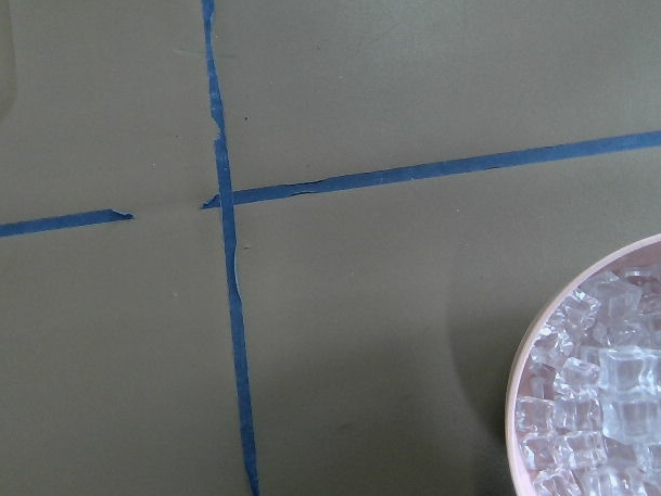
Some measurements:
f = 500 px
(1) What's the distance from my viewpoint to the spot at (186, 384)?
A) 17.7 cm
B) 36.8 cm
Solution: B
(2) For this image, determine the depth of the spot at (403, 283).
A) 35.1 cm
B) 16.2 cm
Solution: A
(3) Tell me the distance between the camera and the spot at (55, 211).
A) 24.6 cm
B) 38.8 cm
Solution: B
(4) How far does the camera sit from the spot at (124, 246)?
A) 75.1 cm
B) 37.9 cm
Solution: B
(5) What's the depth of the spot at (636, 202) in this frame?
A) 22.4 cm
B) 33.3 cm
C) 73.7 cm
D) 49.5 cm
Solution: B
